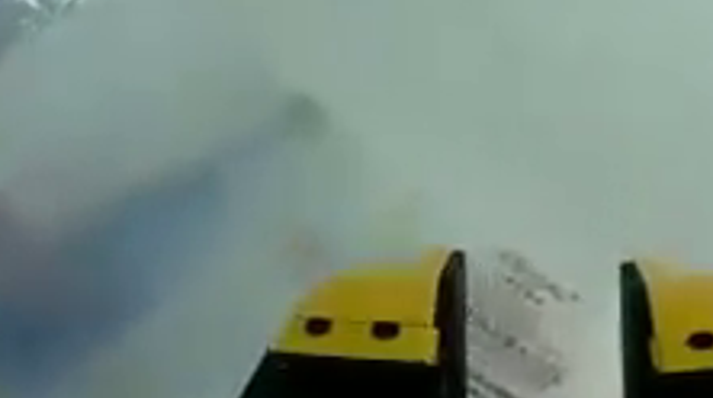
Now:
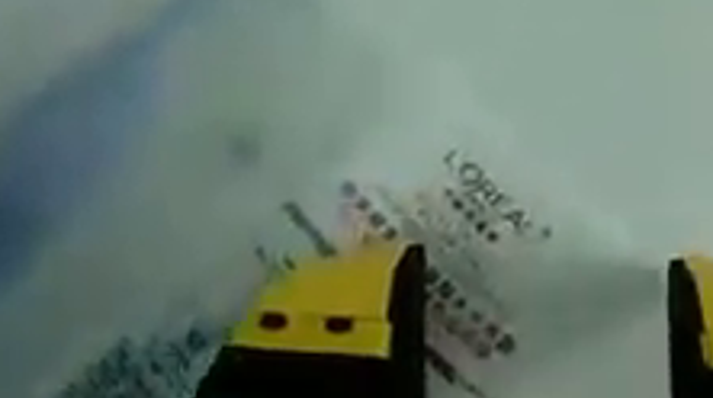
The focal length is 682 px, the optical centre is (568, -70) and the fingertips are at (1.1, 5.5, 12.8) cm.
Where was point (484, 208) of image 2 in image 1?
[528, 281]
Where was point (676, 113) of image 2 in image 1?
[648, 212]
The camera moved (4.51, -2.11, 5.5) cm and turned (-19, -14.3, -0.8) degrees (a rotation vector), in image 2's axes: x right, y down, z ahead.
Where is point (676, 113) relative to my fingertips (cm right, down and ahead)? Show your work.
In image 1: (648, 212)
Lens distortion: too large to triangulate
Estimated depth ~ 14.1 cm
Right of the camera = (x - centre x) * depth / focal length = (676 - 568) * 14.1 / 682 = 2.2 cm
Down from the camera = (y - centre y) * depth / focal length = (113 - (-70)) * 14.1 / 682 = 3.8 cm
From the fingertips = (right, down, depth) - fingertips = (2.2, 3.8, 14.1) - (1.1, 5.5, 12.8) = (1.1, -1.7, 1.3) cm
Would closing now pinch that exact spot? maybe
